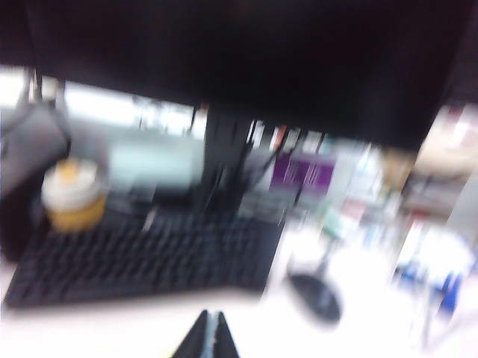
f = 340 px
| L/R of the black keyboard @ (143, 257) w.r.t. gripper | Left. |
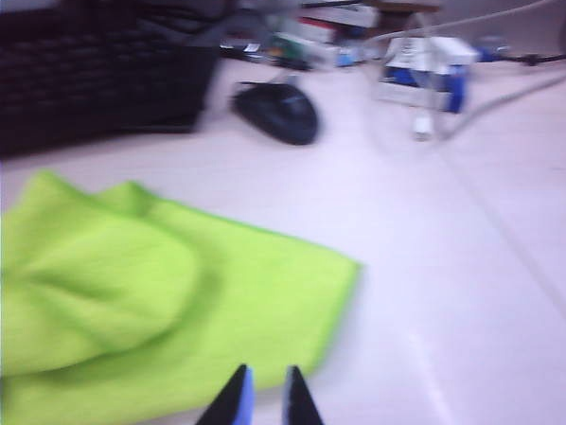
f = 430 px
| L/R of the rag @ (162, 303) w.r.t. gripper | Left. |
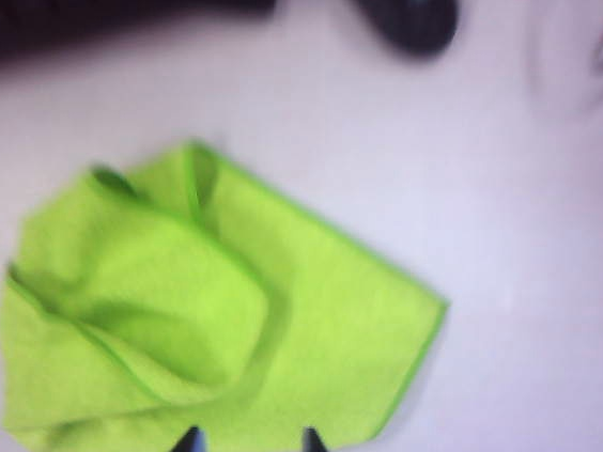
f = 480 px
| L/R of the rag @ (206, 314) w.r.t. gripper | Left. |
